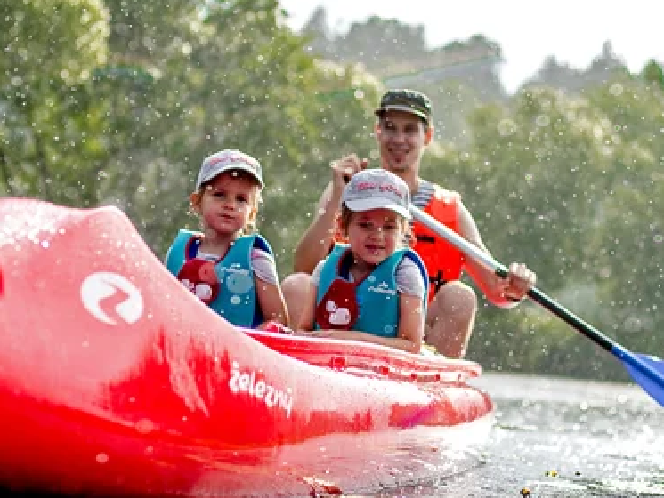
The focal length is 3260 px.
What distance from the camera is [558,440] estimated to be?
864 inches

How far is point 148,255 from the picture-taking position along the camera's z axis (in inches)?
363

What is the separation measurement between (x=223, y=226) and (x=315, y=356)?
1.33 m

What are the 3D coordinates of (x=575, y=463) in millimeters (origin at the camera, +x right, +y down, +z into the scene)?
(1320, 1161, 17639)

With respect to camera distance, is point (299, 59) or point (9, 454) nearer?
point (9, 454)

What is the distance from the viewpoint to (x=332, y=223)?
1666 cm

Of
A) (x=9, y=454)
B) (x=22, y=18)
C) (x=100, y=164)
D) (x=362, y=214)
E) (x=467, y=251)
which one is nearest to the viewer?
(x=9, y=454)

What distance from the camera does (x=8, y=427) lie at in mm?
8024

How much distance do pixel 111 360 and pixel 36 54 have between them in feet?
178

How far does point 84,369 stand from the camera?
8.32 meters

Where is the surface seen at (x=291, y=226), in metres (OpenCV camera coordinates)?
(-1.00, -0.54, 79.66)

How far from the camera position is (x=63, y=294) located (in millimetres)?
8330

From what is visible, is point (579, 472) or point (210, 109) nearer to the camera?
point (579, 472)

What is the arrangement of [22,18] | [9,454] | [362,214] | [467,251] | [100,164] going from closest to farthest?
[9,454] < [362,214] < [467,251] < [22,18] < [100,164]

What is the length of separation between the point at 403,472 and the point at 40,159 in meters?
58.0

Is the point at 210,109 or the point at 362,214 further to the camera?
the point at 210,109

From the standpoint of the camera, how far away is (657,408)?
4191 centimetres

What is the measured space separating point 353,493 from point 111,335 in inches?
136

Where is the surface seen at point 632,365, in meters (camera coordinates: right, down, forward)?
(1.57, 0.61, 17.00)

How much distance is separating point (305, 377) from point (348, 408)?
796 mm

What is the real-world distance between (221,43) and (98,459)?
71.2 metres

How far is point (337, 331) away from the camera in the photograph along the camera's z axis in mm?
13826

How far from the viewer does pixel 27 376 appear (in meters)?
8.04
